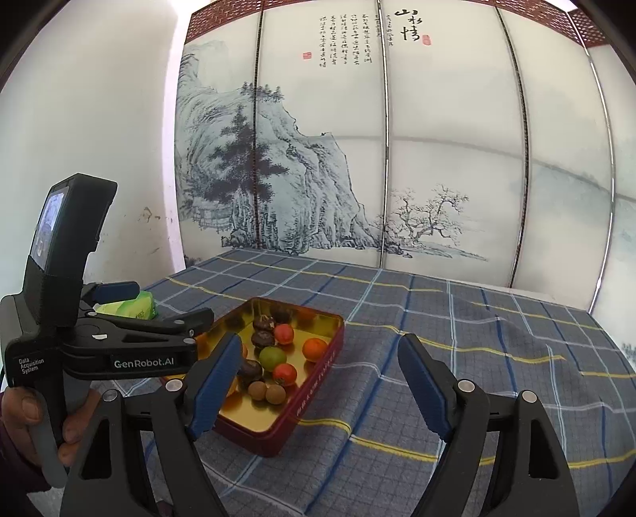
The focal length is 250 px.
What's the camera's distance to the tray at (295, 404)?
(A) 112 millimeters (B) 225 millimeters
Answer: B
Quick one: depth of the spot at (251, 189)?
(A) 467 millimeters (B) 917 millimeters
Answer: B
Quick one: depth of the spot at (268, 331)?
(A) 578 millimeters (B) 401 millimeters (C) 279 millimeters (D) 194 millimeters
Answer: B
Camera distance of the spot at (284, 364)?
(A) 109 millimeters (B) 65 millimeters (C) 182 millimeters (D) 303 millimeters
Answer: D
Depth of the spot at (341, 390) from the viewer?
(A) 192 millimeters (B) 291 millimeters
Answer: B
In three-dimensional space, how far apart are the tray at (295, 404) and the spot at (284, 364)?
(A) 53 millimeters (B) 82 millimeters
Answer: B
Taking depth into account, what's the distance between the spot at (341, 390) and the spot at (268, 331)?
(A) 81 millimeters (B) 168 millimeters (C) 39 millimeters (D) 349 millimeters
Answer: B
